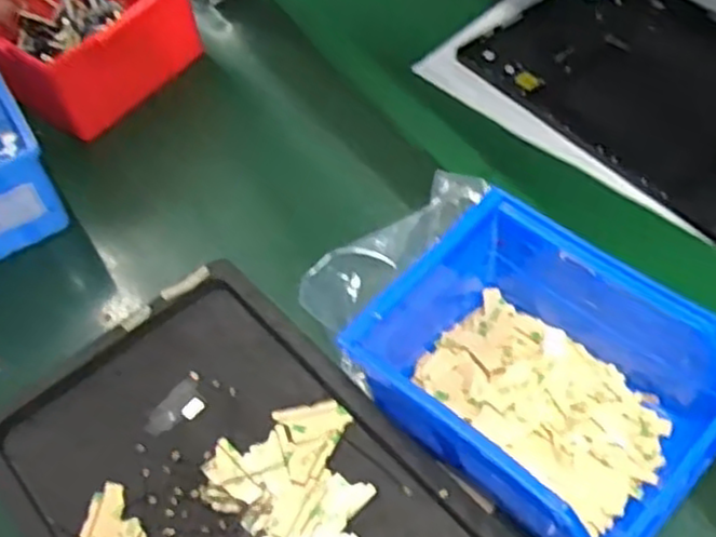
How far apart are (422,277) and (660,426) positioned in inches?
5.10

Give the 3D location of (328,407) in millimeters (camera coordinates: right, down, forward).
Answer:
(-14, 67, 370)

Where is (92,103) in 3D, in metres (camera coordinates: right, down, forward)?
(-0.175, -0.108, 0.526)

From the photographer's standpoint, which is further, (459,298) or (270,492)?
(459,298)

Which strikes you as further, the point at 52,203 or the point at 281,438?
the point at 52,203

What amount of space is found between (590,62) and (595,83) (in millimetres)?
21

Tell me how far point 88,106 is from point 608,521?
1.340 feet

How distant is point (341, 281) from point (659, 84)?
276 millimetres

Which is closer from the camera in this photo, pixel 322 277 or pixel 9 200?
pixel 322 277

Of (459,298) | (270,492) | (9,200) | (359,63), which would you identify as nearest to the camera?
(270,492)

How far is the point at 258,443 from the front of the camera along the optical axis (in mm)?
358

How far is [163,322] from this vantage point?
0.415 meters

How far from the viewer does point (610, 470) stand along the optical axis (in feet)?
1.104

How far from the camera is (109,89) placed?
527 millimetres

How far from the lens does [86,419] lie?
1.266 feet

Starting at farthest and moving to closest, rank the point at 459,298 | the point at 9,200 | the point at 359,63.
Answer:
the point at 359,63, the point at 9,200, the point at 459,298

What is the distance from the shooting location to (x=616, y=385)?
362mm

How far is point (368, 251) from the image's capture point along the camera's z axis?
388mm

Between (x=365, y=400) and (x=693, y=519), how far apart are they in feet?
0.504

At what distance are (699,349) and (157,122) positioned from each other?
39.5cm

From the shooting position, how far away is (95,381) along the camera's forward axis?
402mm

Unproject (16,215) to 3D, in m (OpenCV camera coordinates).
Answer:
(-0.209, -0.032, 0.480)

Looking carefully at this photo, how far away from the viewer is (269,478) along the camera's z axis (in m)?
0.345
